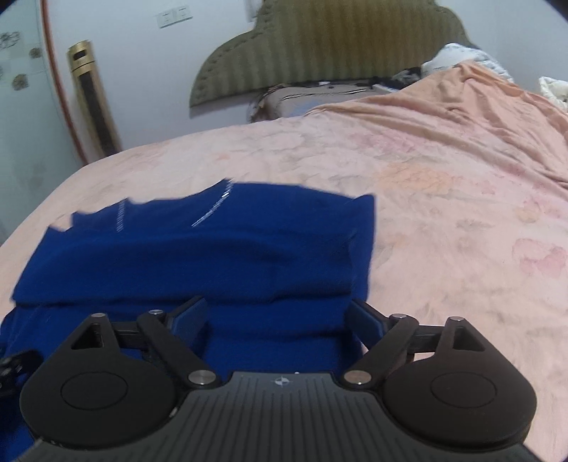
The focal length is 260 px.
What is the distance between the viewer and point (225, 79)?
1139 millimetres

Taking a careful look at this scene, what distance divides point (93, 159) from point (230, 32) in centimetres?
106.3

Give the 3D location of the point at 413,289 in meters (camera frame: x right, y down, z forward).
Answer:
(0.095, 0.037, 0.175)

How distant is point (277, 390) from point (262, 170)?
0.33 metres

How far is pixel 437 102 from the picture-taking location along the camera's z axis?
0.48 meters

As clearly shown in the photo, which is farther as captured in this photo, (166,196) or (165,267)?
(166,196)

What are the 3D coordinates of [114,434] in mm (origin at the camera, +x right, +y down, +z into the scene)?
(-32, 37, 32)

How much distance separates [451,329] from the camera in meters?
0.07

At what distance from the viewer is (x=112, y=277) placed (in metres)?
0.21

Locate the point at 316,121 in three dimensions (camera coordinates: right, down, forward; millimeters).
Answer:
(69, -246, 516)

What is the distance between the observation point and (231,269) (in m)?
0.20

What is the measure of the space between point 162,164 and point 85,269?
0.29 metres

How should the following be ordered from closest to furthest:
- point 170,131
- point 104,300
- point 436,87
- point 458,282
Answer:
point 458,282 < point 104,300 < point 436,87 < point 170,131

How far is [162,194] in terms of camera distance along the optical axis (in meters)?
0.35

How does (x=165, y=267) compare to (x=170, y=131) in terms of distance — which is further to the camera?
(x=170, y=131)

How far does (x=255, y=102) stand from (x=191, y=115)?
13.65 inches

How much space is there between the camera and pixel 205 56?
106.7cm

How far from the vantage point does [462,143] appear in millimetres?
324

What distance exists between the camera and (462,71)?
1.457ft

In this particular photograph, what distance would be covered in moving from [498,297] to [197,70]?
1.45 m

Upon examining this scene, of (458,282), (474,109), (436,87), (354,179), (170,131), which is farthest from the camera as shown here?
(170,131)

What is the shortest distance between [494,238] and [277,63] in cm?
130.6

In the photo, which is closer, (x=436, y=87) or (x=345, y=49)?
(x=436, y=87)
